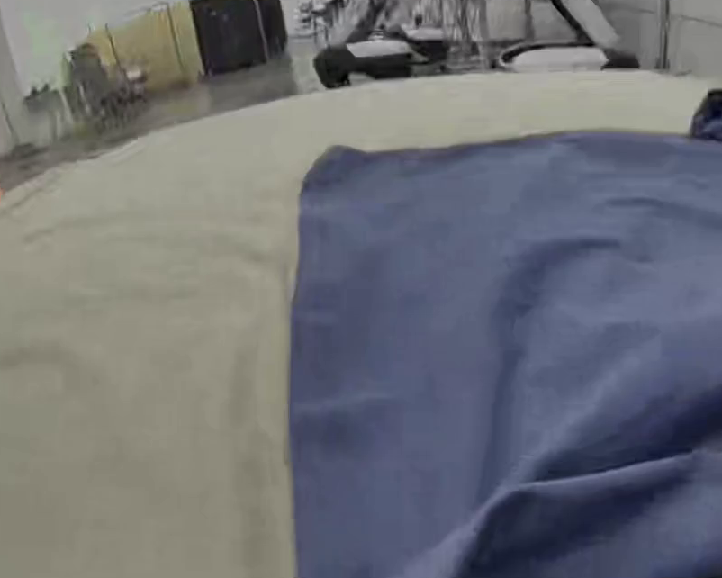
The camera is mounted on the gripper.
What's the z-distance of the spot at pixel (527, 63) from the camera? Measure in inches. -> ~93.8 in
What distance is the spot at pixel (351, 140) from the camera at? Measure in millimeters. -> ~584 mm
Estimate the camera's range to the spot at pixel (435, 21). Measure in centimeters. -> ~459.9 cm
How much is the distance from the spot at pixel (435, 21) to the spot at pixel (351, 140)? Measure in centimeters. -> ~475.7 cm
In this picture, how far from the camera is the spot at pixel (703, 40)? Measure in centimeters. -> ~251.4 cm
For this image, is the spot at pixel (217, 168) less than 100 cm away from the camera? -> yes
